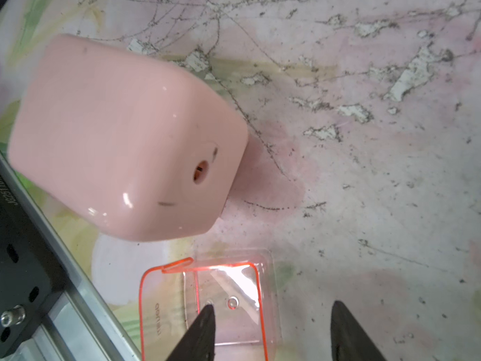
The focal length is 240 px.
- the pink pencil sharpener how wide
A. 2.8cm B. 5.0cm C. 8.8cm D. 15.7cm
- B
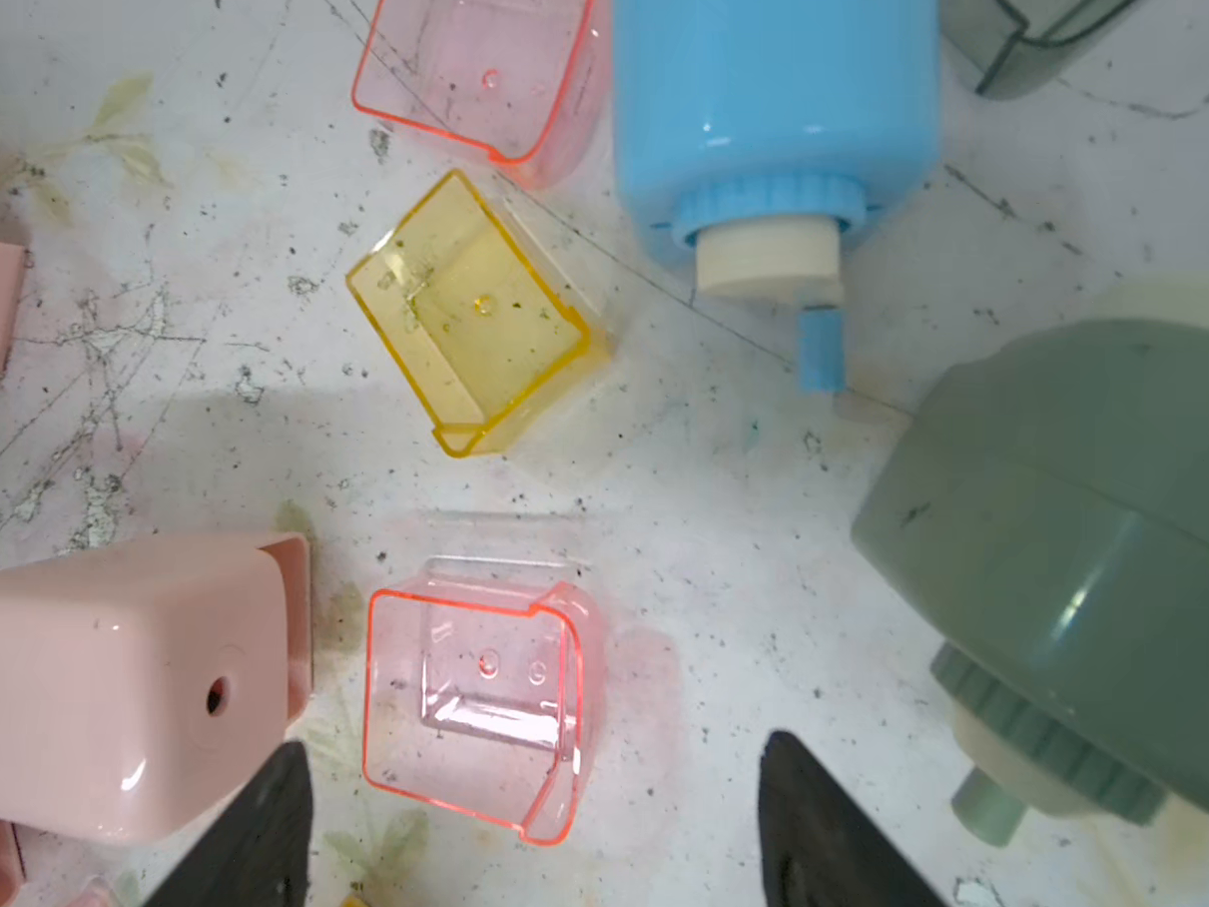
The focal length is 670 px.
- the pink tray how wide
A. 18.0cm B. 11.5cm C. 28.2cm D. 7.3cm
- D
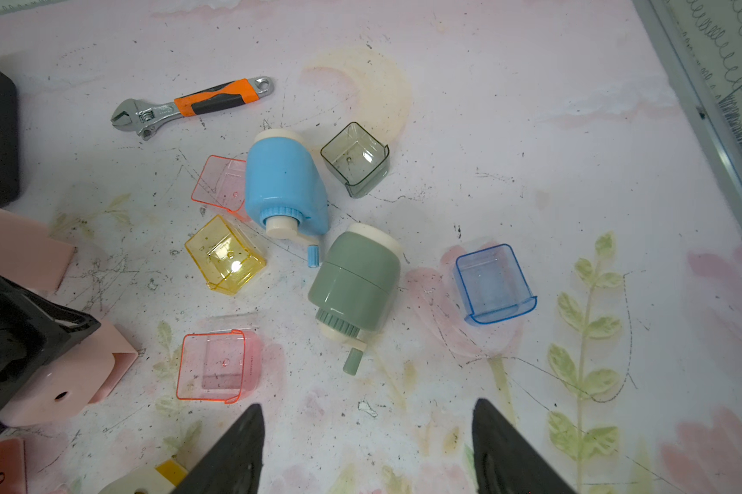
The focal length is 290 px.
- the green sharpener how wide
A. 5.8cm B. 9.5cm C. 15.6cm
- A
